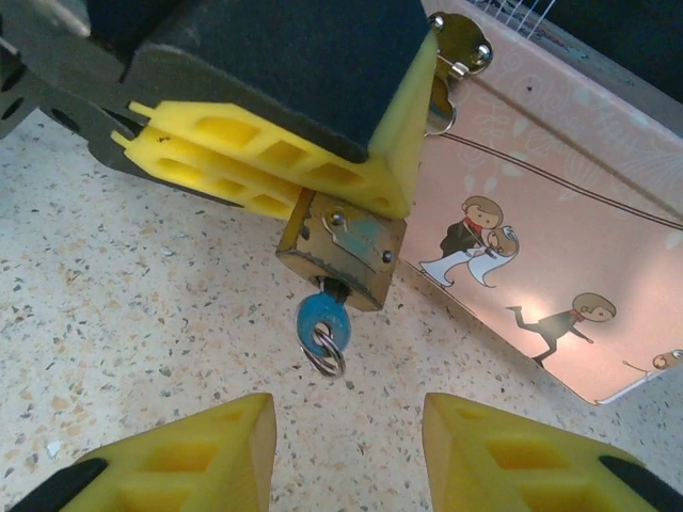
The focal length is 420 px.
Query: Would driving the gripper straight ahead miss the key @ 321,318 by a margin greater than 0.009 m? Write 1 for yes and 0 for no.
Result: 1
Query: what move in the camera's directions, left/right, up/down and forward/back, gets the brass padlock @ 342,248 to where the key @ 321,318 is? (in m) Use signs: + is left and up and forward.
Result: 0.005, -0.016, 0.000
